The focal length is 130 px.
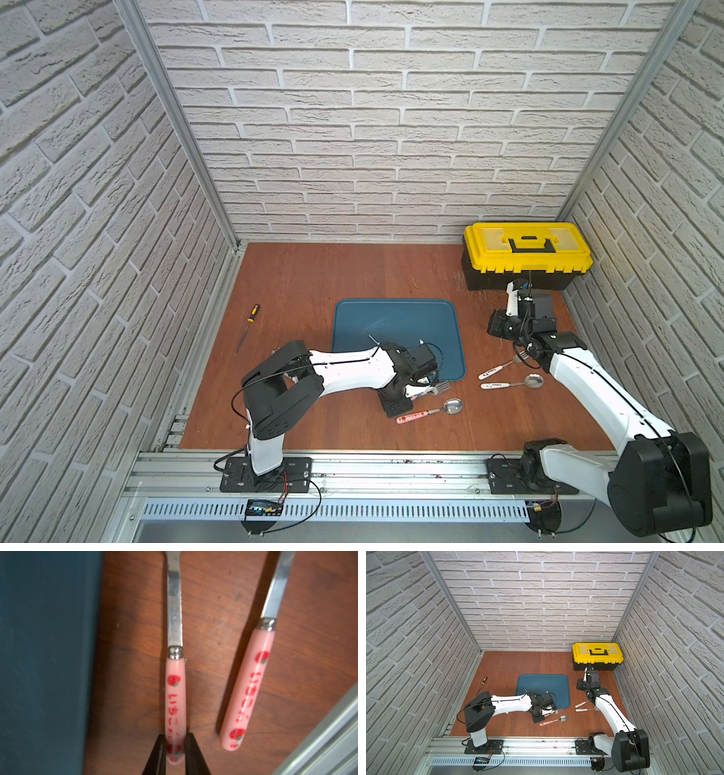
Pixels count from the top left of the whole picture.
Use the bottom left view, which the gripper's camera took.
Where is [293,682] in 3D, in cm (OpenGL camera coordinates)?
(7.8, -1.1, -8.4)

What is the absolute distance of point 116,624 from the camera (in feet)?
0.220

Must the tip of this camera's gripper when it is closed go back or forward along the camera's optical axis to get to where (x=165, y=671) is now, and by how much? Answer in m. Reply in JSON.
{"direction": "back", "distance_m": 0.020}

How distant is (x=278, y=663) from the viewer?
0.079 metres

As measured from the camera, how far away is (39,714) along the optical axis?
0.085m

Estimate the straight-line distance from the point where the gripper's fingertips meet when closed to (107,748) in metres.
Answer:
0.058

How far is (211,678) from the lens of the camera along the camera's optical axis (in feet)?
0.264

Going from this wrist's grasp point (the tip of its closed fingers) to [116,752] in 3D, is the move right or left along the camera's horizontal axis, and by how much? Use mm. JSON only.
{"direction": "left", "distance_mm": 50}

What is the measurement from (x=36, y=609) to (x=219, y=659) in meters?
0.099

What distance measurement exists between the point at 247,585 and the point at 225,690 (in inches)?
2.25

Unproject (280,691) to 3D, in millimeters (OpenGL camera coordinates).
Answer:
(71, -17, -86)

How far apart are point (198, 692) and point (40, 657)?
95 millimetres

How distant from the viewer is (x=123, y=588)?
0.201 feet

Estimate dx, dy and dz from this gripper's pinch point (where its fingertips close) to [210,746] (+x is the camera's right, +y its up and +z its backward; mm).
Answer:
(27, -11, -7)

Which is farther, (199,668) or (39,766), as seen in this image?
(39,766)

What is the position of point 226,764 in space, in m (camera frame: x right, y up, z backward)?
(0.044, -0.083, -0.111)

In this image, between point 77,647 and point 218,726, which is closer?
point 77,647

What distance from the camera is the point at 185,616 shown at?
0.067m

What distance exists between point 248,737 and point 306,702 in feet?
0.155

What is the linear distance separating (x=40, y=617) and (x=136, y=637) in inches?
1.87

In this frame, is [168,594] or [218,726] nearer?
[168,594]

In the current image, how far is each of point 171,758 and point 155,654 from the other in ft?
0.217

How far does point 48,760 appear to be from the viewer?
0.101 m

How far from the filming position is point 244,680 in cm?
7.2

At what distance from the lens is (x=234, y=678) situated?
81 mm
